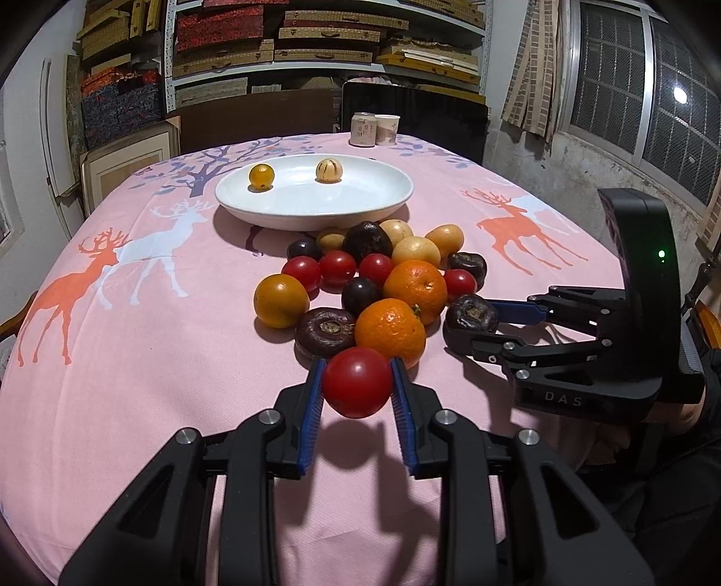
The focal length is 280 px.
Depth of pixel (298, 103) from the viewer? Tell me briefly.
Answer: 117.0 cm or so.
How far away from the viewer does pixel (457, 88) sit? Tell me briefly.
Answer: It's about 133.4 cm away.
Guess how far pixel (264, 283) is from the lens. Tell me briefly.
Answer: I'd estimate 17.8 cm.
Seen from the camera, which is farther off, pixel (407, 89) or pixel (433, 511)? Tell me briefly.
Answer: Pixel (407, 89), by depth.
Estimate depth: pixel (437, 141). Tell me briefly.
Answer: Roughly 145.5 cm.
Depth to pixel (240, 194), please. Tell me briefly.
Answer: Its depth is about 33.9 cm.
